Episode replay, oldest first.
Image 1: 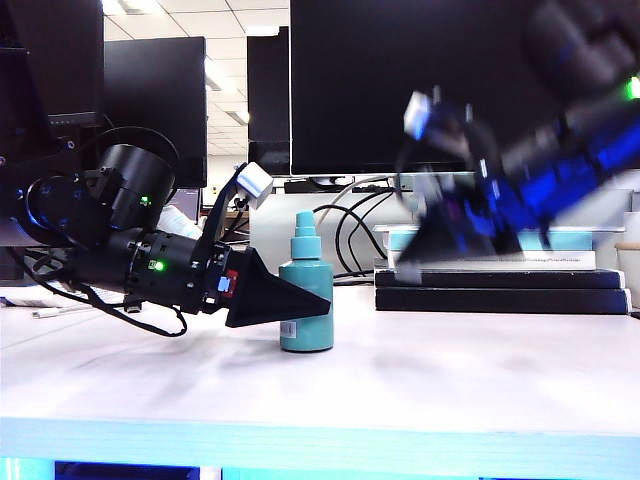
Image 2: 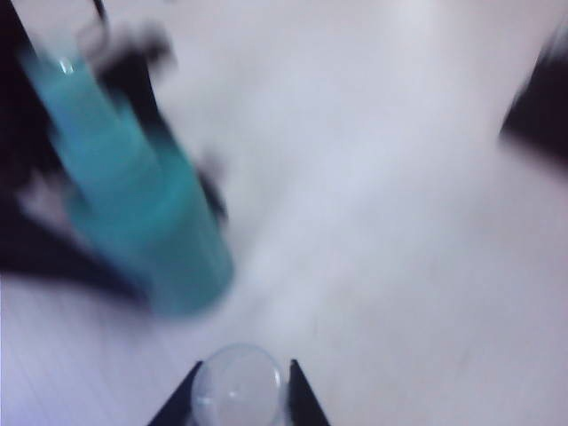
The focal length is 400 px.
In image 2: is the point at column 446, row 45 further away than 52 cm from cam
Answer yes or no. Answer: no
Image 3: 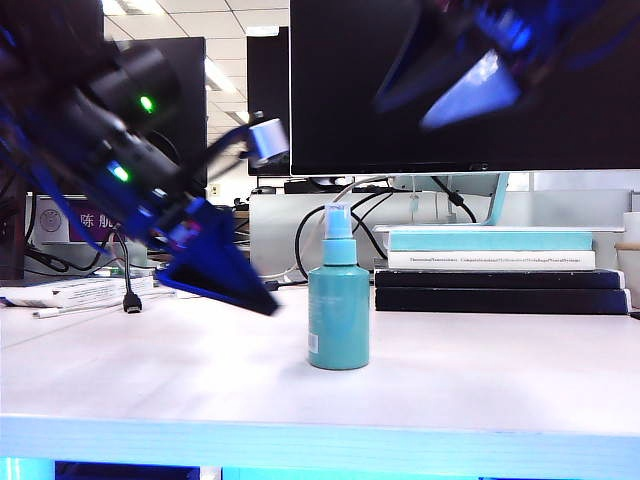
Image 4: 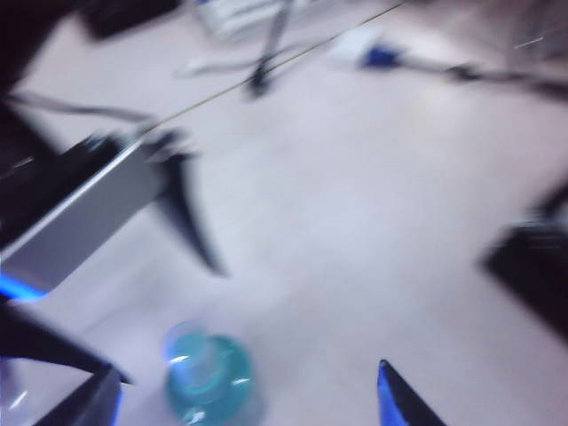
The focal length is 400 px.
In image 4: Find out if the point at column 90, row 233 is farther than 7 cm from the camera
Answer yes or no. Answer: yes
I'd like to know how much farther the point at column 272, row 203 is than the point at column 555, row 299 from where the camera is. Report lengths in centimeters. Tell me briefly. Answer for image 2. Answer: It's 4.5 cm deeper.
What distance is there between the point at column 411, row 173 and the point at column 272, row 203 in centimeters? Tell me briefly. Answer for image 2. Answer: That's roughly 7.5 cm.
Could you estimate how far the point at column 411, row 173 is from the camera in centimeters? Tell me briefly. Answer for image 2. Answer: Looks like 21.4 cm.
